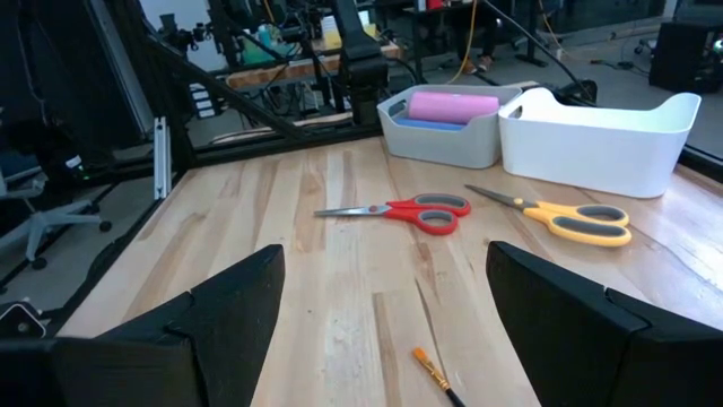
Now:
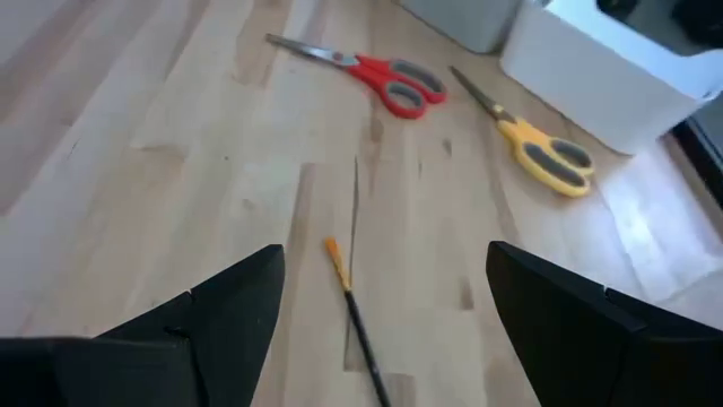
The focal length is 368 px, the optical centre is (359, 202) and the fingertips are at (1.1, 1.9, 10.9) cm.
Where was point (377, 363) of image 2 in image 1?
out of view
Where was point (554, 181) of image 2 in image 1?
[595, 239]
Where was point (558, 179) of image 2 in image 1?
[598, 236]
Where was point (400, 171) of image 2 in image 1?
[456, 276]
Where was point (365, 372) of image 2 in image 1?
out of view
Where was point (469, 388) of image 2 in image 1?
out of view
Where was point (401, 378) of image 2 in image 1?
out of view
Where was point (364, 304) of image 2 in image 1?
[467, 398]
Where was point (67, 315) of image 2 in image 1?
out of view
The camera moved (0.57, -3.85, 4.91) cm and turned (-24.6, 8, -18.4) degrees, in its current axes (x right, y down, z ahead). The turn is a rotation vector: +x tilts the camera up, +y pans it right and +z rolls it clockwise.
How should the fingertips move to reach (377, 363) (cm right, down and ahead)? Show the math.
Match in image 1: out of view, so can't triangulate
Estimated depth ≈ 22.3 cm
Right of the camera = (x - centre x) * depth / focal length = (377 - 359) * 22.3 / 368 = 1.1 cm
Down from the camera = (y - centre y) * depth / focal length = (363 - 202) * 22.3 / 368 = 9.8 cm
Offset = (right, down, depth) - fingertips = (1.1, 9.8, 22.3) - (1.1, 1.9, 10.9) = (0.0, 7.9, 11.4) cm
Between the fingers? no
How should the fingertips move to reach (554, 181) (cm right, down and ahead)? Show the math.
Match in image 1: (595, 239)
Lens distortion: small
Without the rotation = (595, 239) rotated by (24.6, -8, 18.4) degrees = (533, 145)
Shift in y = 145 - 181 = -36 px
Pixels from centre = 145 - 202 = -57 px
Depth = (focal length * move down - pixels from centre * move ahead) / shift = (368 * (-3.85) - (-57) * 4.91) / (-36) = (-1416.8 - (-279.87)) / (-36) = -1136.93 / (-36) = 31.6 cm
Right of the camera = (x - centre x) * depth / focal length = (554 - 359) * 31.6 / 368 = 16.7 cm
Down from the camera = (y - centre y) * depth / focal length = (181 - 202) * 31.6 / 368 = -1.8 cm
Offset = (right, down, depth) - fingertips = (16.7, -1.8, 31.6) - (1.1, 1.9, 10.9) = (15.6, -3.7, 20.7) cm
Between the fingers? no
